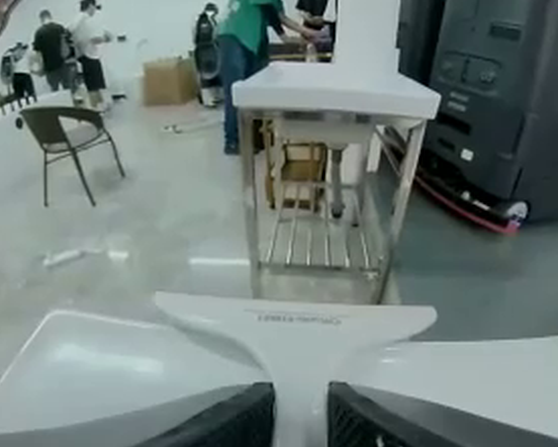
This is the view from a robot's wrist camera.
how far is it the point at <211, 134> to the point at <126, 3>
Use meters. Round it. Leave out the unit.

2.9

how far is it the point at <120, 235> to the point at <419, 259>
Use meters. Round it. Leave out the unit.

1.4

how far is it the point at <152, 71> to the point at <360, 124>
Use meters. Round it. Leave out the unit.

4.0

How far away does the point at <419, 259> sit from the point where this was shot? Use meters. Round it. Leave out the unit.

0.9

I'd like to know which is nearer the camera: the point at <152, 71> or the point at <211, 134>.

point at <211, 134>

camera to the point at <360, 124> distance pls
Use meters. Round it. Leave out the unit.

0.7

